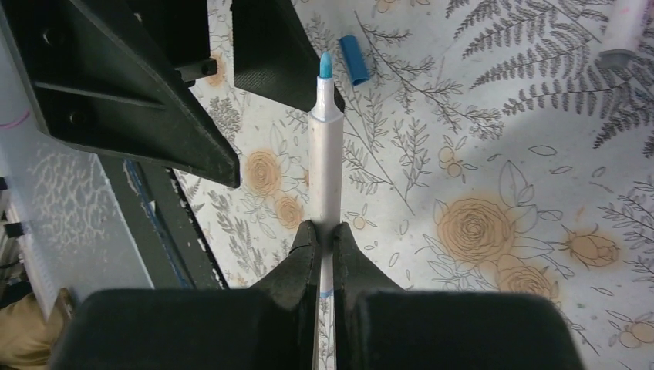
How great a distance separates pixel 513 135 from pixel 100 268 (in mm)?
547

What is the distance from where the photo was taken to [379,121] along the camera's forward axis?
0.724 ft

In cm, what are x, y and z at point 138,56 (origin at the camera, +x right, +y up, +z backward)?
(-6.2, 4.3, -10.7)

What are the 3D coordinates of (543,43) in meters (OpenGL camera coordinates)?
(0.108, 0.074, -0.167)

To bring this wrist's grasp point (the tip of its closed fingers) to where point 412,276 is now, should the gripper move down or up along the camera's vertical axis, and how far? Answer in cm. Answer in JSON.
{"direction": "down", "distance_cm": 4.0}

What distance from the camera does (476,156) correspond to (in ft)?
0.627

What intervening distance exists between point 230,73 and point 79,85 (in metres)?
0.176

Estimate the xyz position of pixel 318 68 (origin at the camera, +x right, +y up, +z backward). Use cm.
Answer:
(-0.6, 6.3, -17.4)

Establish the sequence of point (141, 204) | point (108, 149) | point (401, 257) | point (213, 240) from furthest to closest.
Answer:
point (141, 204) > point (213, 240) > point (401, 257) > point (108, 149)

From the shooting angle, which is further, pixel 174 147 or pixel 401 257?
pixel 401 257

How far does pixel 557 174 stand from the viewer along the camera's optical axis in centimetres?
17.1

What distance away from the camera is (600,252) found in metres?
0.166

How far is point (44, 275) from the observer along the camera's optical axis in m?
0.624

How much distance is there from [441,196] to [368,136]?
2.46 inches

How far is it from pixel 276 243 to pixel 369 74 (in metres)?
0.157

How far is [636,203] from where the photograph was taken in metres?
0.156

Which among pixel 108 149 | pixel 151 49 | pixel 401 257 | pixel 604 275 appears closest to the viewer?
pixel 151 49

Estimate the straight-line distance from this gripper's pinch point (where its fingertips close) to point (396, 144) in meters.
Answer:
0.093

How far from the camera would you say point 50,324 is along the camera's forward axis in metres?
0.604

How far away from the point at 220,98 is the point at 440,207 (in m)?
0.213

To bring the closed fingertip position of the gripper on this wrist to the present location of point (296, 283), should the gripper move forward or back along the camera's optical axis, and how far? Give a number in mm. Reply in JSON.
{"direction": "back", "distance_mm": 68}

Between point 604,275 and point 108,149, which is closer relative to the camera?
point 108,149

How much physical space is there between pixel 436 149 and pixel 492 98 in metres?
0.041

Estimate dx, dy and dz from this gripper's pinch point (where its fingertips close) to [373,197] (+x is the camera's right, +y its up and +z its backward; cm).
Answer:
(3.1, 1.2, -8.1)

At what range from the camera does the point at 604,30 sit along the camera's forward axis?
154mm

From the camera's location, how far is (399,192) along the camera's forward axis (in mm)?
220

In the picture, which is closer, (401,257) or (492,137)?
(492,137)
